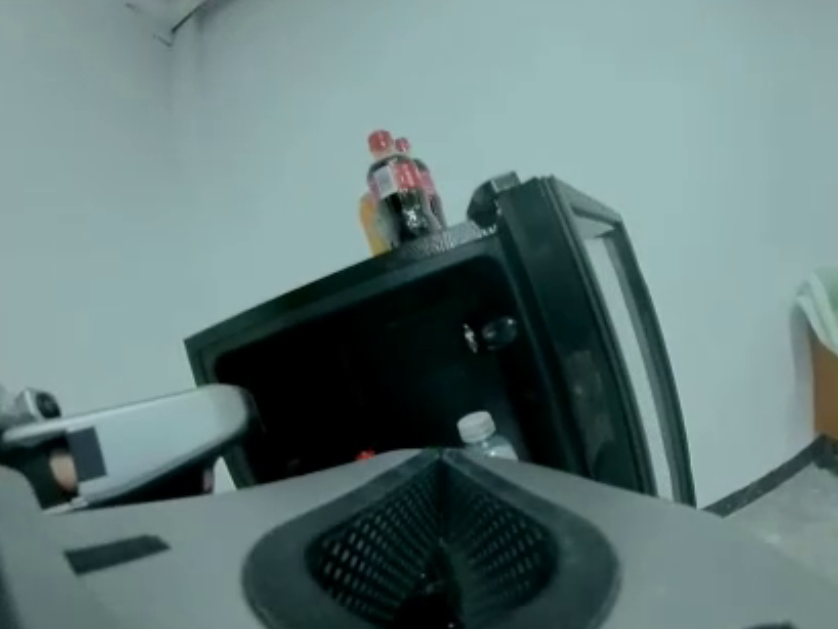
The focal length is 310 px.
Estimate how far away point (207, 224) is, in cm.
95.3
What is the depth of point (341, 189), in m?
0.90
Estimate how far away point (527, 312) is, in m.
0.26
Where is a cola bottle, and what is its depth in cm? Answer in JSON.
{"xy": [394, 175], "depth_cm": 31.8}
